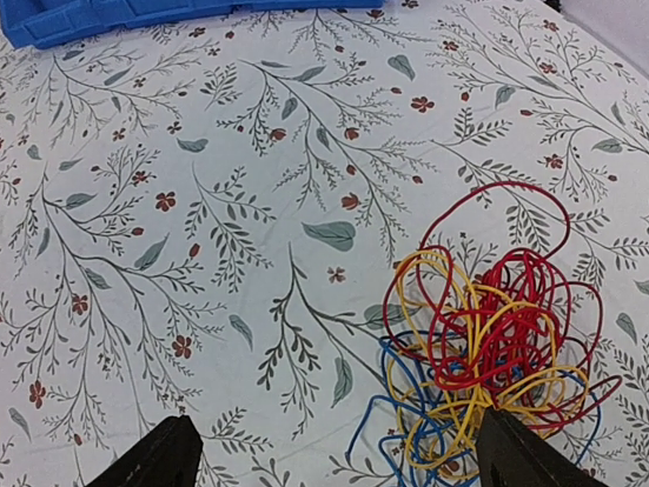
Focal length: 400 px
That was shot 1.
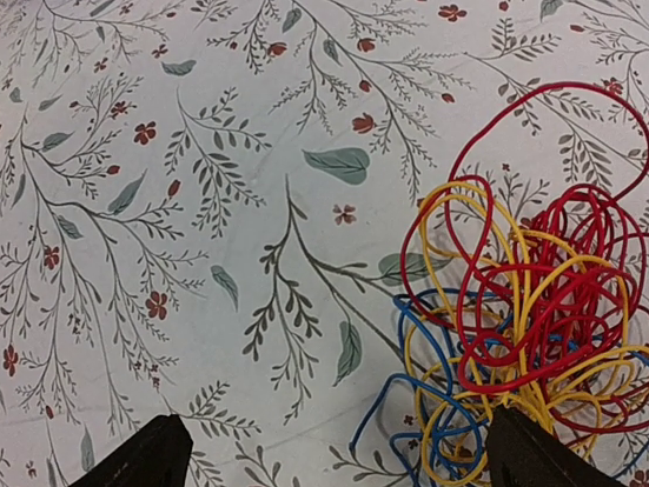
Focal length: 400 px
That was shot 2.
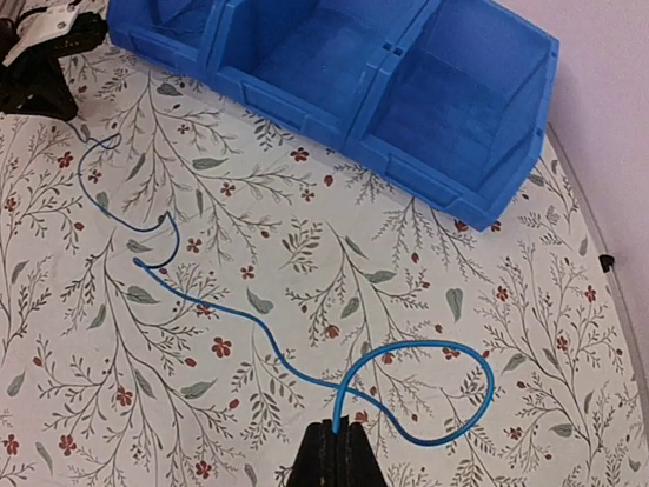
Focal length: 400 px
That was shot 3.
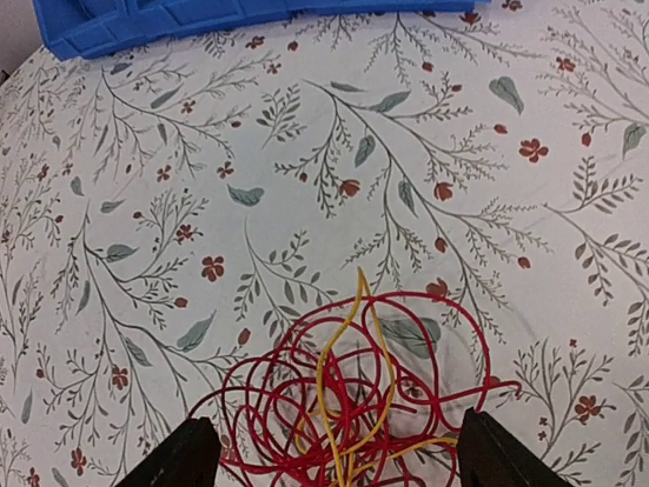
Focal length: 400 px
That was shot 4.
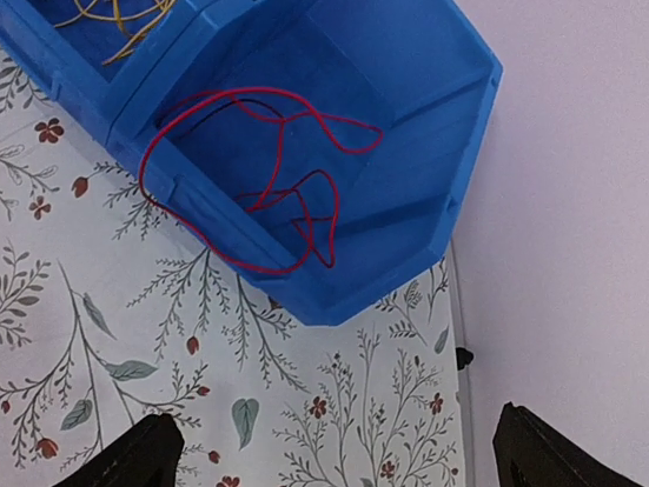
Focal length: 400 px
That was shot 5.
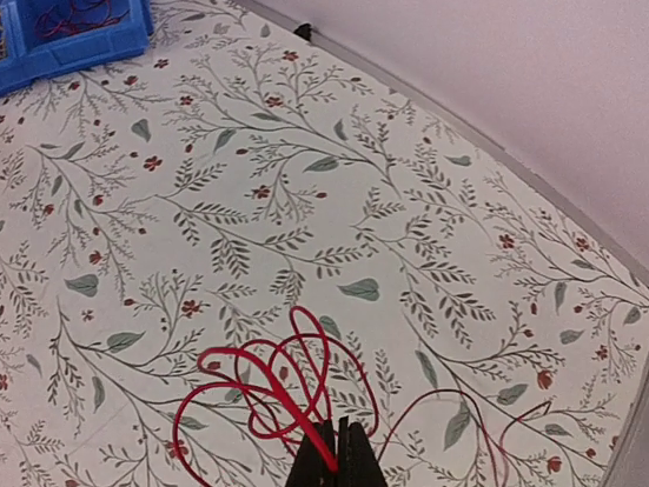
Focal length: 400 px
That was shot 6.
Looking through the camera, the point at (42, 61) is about 0.34 m away.
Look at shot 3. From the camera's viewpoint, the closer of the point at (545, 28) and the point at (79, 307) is the point at (79, 307).
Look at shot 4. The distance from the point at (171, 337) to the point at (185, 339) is 0.01 m.
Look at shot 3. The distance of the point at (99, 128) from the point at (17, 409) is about 0.29 m.
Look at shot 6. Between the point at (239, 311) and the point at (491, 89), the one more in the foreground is the point at (239, 311).
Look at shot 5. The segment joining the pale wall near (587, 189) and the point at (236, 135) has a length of 0.28 m.
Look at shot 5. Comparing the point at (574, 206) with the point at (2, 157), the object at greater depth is the point at (574, 206).
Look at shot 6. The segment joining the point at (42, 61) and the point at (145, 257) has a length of 0.27 m.
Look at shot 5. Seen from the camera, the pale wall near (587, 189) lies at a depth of 0.28 m.
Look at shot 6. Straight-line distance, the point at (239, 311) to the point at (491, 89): 0.32 m.
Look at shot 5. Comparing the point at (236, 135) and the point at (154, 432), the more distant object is the point at (236, 135).
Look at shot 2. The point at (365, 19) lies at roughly 0.22 m from the camera.
